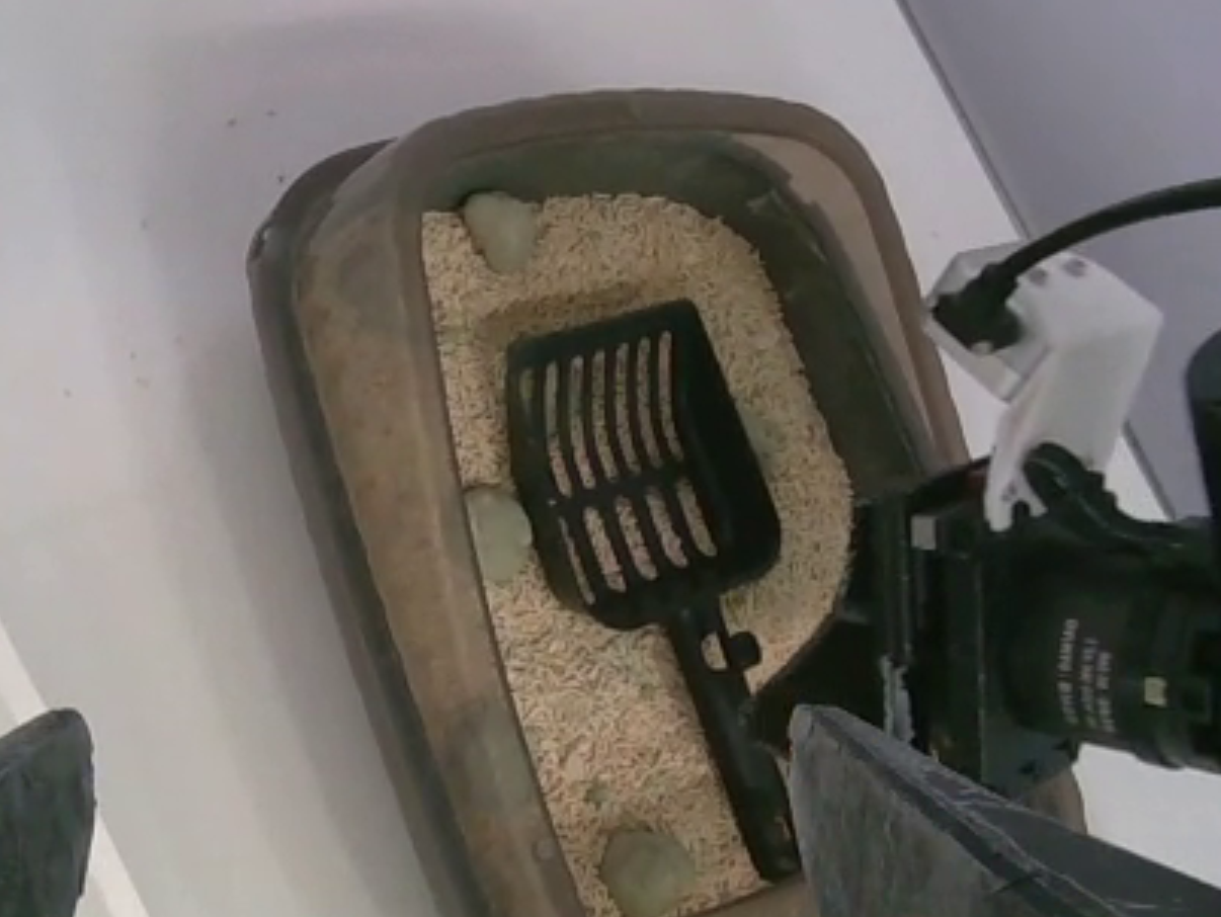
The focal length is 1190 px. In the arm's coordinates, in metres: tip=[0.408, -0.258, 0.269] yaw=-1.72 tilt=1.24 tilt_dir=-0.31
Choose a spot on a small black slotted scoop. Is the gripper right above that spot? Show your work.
Small black slotted scoop: at (639, 478)
Spot straight below the gripper: (120, 897)
Error right in the picture ~ 0.182 m
Error up in the picture ~ 0.162 m
Picture right, in the arm's axes = (cos(yaw), sin(yaw)) = (cos(-1.72), sin(-1.72)) = (-0.149, -0.989)
Picture up, in the arm's axes = (-sin(yaw), cos(yaw)) = (0.989, -0.149)
Move = error right * picture right + error up * picture up = 0.182 * (-0.149, -0.989) + 0.162 * (0.989, -0.149) = (0.133, -0.204) m
Target = tip + move = (0.408, -0.258) + (0.133, -0.204) = (0.541, -0.462) m
Distance to move = sqrt(0.133**2 + (-0.204)**2) = 0.244 m
Lined up (within 0.02 m)? 0.244 >= 0.02, so no
